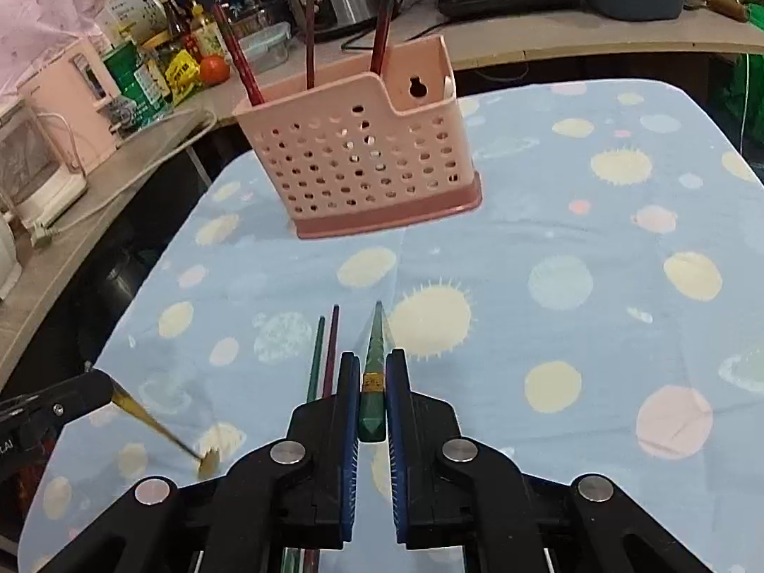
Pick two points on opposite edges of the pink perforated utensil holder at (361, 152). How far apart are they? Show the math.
Physical size ~ 15.9 cm
Edge pixels: (335, 62), (378, 228)
Size in pixels = sqrt((378 - 335)**2 + (228 - 62)**2) = 171 px
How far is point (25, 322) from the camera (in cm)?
38.6
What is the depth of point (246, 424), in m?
0.292
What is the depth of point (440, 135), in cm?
34.7
